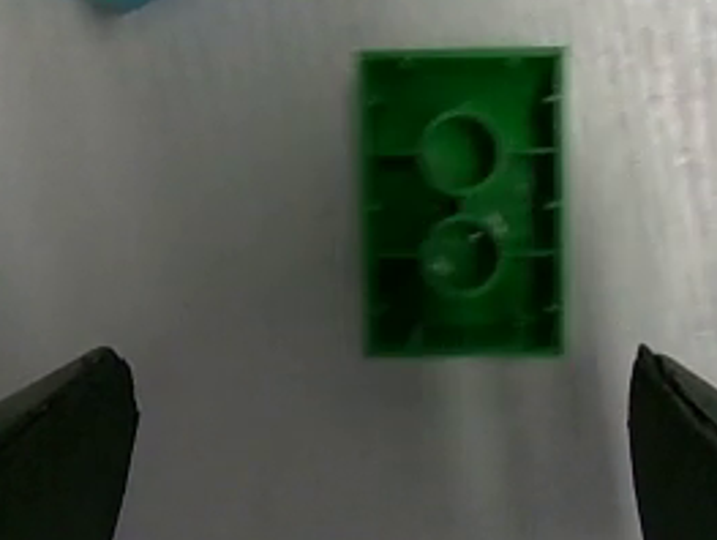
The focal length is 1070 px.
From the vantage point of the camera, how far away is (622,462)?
0.189 m

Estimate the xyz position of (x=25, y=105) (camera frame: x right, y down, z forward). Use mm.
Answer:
(-58, -29, 192)

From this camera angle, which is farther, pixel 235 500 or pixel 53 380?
pixel 235 500

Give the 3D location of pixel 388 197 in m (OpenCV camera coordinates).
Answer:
(0.005, -0.011, 0.169)

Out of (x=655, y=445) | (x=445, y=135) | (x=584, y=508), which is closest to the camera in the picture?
(x=655, y=445)

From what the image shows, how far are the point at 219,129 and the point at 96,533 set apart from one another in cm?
7.8

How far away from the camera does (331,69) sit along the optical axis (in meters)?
0.185

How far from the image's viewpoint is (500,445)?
0.192m

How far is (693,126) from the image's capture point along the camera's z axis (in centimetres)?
17.9

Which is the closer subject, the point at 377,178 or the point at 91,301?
the point at 377,178

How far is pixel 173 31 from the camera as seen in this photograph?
0.187m

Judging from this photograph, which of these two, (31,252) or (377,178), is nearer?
(377,178)

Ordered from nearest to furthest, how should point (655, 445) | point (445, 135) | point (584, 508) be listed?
1. point (655, 445)
2. point (445, 135)
3. point (584, 508)

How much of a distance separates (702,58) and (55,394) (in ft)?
0.385

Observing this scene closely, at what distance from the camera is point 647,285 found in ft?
0.604

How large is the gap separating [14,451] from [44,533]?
0.014m

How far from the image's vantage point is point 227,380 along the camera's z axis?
0.641 ft

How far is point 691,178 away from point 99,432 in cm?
10.6

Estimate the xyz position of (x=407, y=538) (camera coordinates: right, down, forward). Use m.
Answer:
(0.009, 0.049, 0.196)

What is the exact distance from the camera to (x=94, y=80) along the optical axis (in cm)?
19.0

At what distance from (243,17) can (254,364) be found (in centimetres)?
6.1

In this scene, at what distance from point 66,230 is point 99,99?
0.024 m

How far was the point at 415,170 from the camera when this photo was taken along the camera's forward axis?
168 mm
